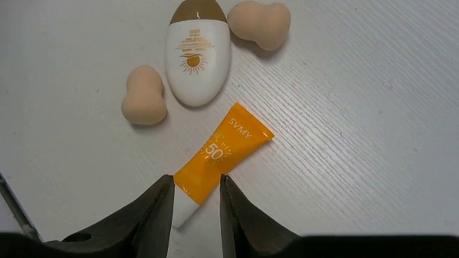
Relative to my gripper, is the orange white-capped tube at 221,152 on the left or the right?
right

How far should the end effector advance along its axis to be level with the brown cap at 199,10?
19.2 cm

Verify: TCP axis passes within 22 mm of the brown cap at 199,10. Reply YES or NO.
YES

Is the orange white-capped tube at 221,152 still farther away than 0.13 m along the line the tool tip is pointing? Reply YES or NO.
NO

